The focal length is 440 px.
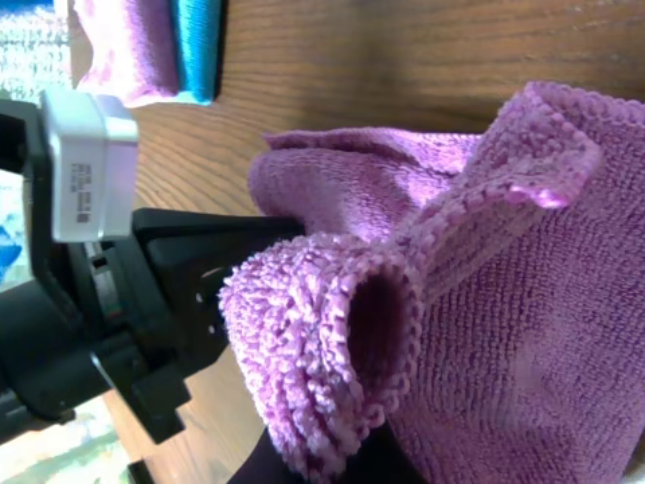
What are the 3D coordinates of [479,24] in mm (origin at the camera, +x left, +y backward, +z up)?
(-55, -152, 76)

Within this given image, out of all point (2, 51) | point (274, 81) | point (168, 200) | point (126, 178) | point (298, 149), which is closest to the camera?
point (126, 178)

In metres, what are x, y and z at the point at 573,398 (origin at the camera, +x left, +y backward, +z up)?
(-0.073, -0.126, -0.045)

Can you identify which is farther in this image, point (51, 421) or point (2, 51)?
point (2, 51)

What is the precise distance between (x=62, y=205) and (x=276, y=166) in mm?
97

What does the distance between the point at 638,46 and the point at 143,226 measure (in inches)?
7.15

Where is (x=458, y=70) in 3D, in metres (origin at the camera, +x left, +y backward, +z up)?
(-0.050, -0.160, 0.063)

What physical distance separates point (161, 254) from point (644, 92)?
168mm

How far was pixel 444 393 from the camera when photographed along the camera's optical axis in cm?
12.5

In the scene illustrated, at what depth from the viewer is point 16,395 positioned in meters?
0.15

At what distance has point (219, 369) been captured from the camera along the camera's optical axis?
0.37 meters

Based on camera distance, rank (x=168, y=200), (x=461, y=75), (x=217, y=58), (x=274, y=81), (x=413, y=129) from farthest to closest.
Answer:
(x=168, y=200)
(x=217, y=58)
(x=274, y=81)
(x=413, y=129)
(x=461, y=75)

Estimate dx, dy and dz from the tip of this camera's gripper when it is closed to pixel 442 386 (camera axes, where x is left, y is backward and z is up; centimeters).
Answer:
(-3.5, -3.0, -0.7)

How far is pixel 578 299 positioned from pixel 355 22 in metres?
0.15

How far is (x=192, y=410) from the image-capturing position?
430 millimetres

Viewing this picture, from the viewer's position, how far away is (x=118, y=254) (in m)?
0.17

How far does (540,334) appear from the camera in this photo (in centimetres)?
12.4

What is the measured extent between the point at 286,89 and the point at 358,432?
216mm

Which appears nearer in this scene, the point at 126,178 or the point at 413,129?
the point at 126,178

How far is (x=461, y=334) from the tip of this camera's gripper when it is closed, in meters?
0.05

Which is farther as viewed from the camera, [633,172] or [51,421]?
[51,421]

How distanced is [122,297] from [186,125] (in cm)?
24.5

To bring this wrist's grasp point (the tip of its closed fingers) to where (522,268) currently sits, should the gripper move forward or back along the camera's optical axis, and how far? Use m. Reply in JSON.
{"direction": "forward", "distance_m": 0.025}

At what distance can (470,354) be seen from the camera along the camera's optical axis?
0.12 meters

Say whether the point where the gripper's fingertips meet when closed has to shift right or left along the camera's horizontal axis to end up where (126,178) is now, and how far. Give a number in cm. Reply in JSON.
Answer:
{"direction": "left", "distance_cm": 6.0}

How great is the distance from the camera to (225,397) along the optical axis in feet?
1.19

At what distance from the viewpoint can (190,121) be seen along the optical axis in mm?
361
